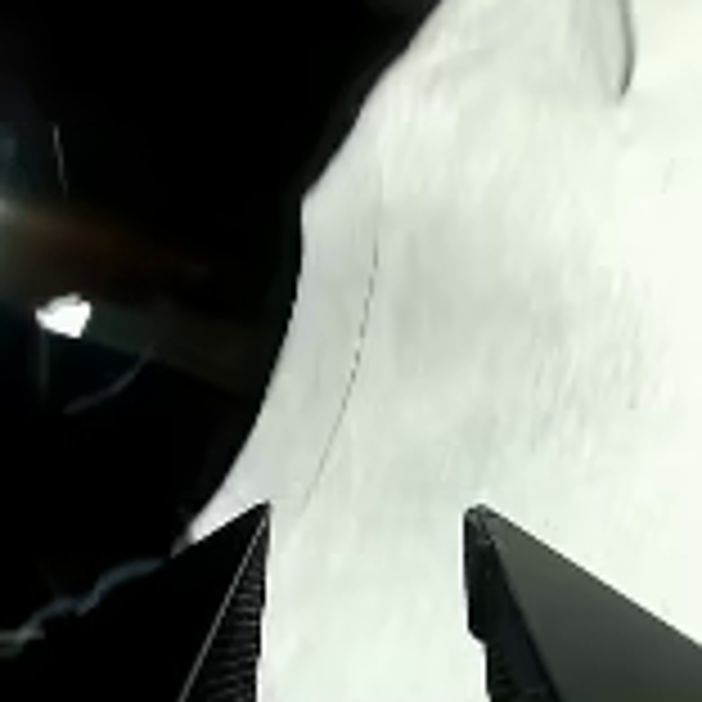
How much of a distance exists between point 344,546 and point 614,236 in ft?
0.434

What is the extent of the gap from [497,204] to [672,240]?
0.188ft

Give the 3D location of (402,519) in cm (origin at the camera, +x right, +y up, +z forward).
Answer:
(1.7, -5.5, 35.1)

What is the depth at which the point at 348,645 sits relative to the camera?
355 millimetres

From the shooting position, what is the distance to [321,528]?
35.0 cm

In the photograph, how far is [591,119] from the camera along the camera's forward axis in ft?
1.130

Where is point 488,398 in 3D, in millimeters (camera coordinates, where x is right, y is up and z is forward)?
(44, -15, 347)

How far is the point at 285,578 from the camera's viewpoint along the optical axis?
0.352m

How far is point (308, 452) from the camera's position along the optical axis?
34.3 centimetres

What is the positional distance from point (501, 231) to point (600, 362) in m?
0.052

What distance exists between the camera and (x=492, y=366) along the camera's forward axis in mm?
347

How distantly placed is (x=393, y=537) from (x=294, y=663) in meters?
0.054

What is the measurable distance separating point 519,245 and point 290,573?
12.9 centimetres

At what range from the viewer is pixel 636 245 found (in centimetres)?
34.5

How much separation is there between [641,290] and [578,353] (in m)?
0.028

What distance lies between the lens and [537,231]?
0.345m

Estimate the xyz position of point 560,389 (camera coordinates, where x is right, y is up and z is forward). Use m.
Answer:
(0.067, -0.012, 0.345)

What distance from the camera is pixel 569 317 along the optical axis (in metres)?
0.345
